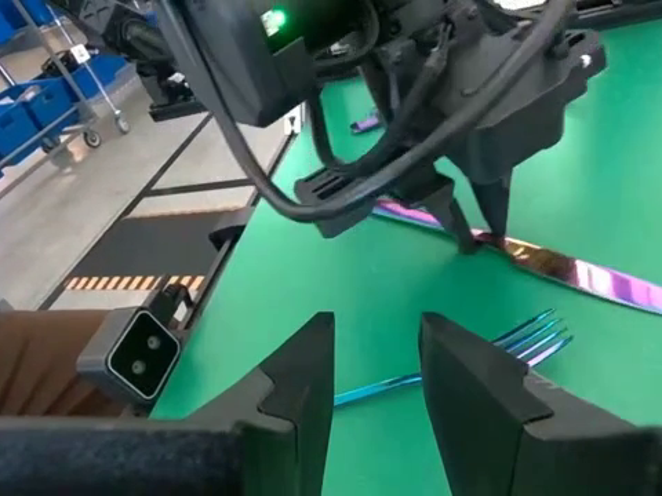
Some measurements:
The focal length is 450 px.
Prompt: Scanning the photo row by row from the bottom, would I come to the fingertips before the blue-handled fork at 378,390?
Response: no

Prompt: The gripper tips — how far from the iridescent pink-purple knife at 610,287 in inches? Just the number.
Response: 7.6

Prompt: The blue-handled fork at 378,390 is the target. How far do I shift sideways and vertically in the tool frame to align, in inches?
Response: right by 0.5 / down by 3.8

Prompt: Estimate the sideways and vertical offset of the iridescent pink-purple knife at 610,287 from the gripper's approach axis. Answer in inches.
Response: right by 5.5 / down by 1.9

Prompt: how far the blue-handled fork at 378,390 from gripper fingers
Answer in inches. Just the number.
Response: 5.5

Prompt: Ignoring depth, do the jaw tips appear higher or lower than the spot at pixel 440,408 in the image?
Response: higher

